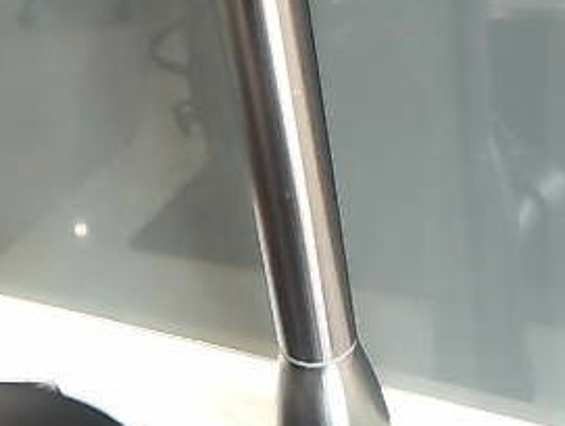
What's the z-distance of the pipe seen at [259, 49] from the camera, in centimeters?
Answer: 24.2 centimeters
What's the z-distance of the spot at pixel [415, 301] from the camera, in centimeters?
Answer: 35.4 centimeters
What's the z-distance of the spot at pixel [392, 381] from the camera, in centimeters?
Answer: 38.5 centimeters
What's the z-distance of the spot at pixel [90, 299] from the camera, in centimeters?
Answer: 44.7 centimeters
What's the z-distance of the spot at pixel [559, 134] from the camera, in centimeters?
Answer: 29.5 centimeters
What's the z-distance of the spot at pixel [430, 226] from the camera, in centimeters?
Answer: 33.2 centimeters
